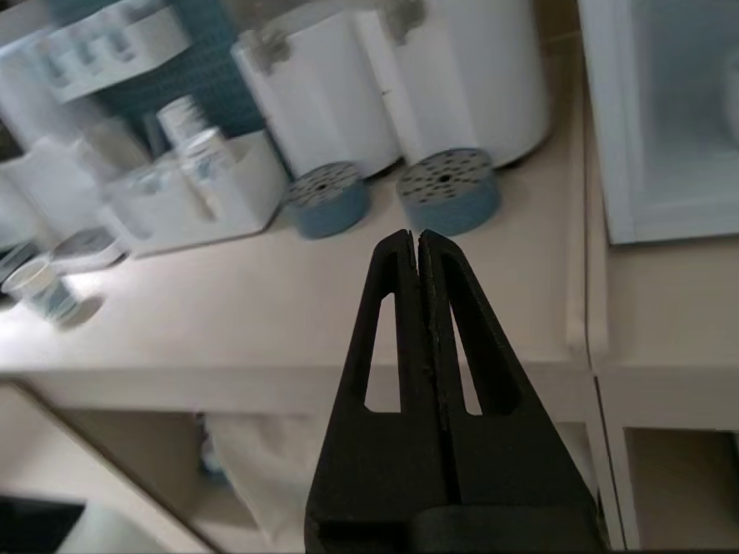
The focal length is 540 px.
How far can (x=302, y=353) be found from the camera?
1.897ft

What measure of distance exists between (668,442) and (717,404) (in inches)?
19.19

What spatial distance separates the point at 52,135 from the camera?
2.827ft

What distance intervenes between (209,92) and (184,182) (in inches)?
6.22

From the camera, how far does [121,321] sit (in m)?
0.782

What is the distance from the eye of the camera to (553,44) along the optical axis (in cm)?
83.2

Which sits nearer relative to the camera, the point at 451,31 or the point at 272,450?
the point at 451,31

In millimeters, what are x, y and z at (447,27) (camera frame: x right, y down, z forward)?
(86, -276, 591)

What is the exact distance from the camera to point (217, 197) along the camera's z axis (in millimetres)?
797

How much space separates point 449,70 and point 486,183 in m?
0.138

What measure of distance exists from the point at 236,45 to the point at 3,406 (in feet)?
2.303

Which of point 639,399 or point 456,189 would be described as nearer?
point 639,399

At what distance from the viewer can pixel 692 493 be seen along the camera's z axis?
2.589ft

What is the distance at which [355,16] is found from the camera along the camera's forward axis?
0.666 meters

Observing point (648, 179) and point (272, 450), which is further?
point (272, 450)

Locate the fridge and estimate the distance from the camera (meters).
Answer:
[664, 182], 0.485 meters

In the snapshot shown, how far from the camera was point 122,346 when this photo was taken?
2.384 ft

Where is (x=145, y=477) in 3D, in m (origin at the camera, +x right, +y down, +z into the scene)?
(-0.429, 0.384, 1.027)
